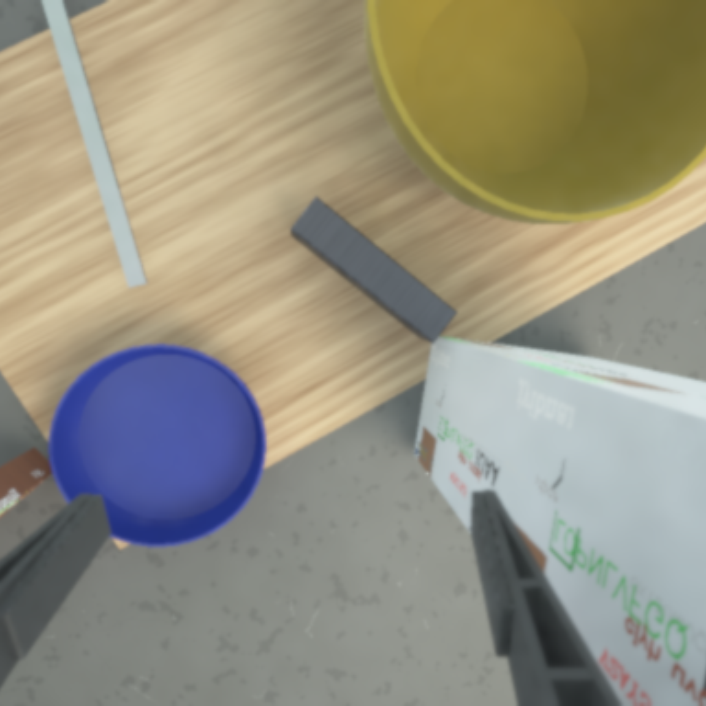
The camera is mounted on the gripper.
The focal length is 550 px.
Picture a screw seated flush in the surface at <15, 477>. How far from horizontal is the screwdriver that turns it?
0 degrees
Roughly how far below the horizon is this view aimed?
82 degrees
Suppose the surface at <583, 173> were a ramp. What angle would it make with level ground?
54 degrees
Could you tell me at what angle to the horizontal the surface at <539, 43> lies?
0 degrees
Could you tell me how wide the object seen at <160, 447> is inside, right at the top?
9.2 cm
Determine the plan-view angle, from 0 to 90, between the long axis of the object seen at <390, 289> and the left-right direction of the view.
38 degrees
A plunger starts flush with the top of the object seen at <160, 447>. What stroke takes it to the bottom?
1.6 cm
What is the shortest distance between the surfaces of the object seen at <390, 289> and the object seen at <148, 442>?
6.7 cm
